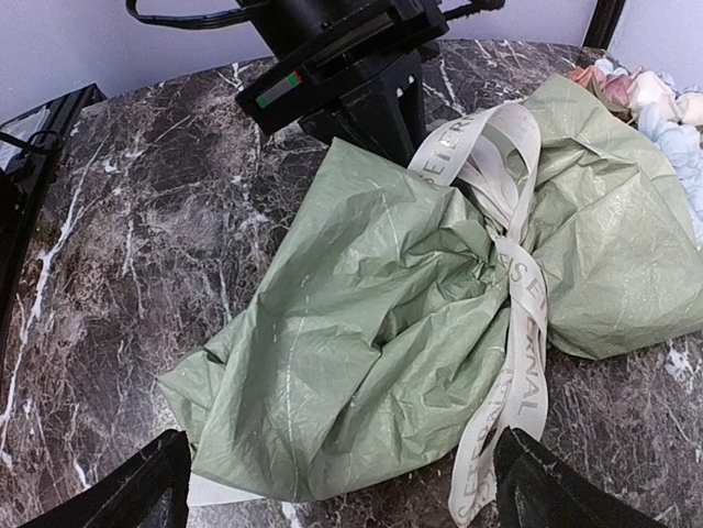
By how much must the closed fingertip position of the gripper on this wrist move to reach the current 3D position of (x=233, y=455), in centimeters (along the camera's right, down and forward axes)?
(-3.8, 1.4, 2.2)

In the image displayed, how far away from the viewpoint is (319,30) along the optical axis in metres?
0.140

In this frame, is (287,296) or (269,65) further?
(269,65)

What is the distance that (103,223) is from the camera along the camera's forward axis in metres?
0.246

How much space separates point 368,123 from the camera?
162 millimetres

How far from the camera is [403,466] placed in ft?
0.444

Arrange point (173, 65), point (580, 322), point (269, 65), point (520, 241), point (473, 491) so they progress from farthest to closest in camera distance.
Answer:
point (173, 65) > point (269, 65) > point (520, 241) > point (580, 322) > point (473, 491)

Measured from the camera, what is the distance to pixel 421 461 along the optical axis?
0.137 m

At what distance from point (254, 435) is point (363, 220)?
0.310ft

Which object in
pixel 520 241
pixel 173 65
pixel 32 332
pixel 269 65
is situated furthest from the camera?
pixel 173 65

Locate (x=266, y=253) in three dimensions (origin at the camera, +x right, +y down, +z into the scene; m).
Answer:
(-0.046, -0.007, 0.228)

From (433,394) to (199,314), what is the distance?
0.138 m

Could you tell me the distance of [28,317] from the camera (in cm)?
20.6

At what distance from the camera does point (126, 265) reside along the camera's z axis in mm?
226

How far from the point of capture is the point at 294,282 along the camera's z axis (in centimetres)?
14.5

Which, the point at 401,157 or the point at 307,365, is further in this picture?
the point at 401,157

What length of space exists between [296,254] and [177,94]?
29.2 cm

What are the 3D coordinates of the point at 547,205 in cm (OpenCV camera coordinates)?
(10.8, -3.1, 17.6)

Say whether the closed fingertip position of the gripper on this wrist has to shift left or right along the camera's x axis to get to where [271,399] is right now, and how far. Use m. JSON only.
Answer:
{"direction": "left", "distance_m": 0.026}

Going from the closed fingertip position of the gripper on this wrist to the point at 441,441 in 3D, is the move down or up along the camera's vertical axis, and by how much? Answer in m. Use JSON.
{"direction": "down", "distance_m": 0.020}

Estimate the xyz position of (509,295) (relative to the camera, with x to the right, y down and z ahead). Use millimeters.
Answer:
(76, 14, 158)

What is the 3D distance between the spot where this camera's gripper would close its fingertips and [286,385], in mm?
46

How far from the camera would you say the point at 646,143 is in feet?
0.571

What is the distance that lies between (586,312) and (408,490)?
11.8cm

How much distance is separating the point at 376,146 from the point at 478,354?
0.348 feet

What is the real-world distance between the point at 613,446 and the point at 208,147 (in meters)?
0.349

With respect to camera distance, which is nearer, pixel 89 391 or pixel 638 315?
pixel 638 315
